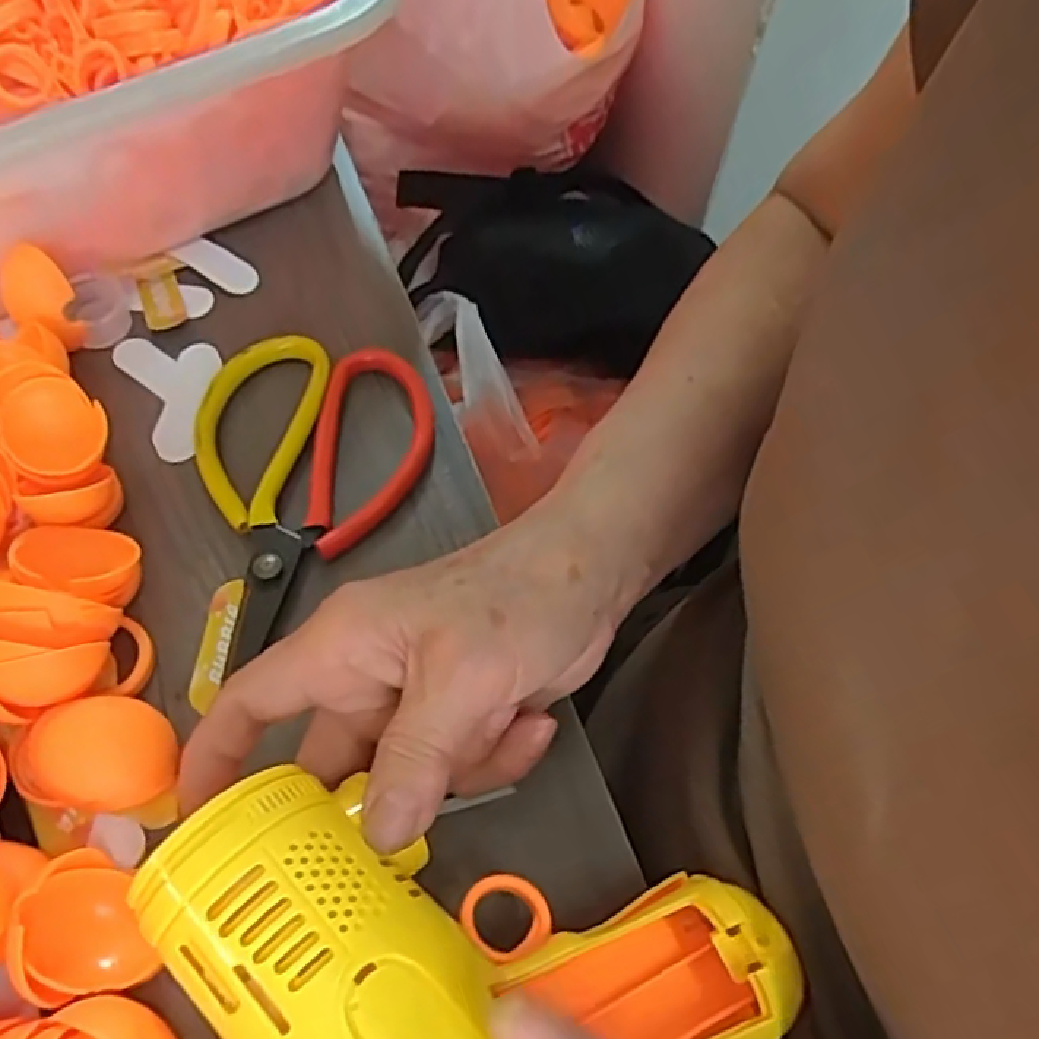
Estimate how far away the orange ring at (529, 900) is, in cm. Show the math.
Edge pixels: (478, 881), (534, 952)
Real size: about 2.5 cm
Apparent size = sqrt((534 - 478)^2 + (952 - 881)^2) = 90 px
Focal length: about 870 px
Depth = focal length * real size / apparent size = 870 * 2.5 / 90 = 24.2 cm
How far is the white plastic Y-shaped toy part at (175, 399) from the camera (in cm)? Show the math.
Edge pixels: (164, 351), (164, 462)
Real size: about 4.6 cm
Apparent size = 462 - 351 = 111 px
Depth = focal length * real size / apparent size = 870 * 4.6 / 111 = 36.1 cm
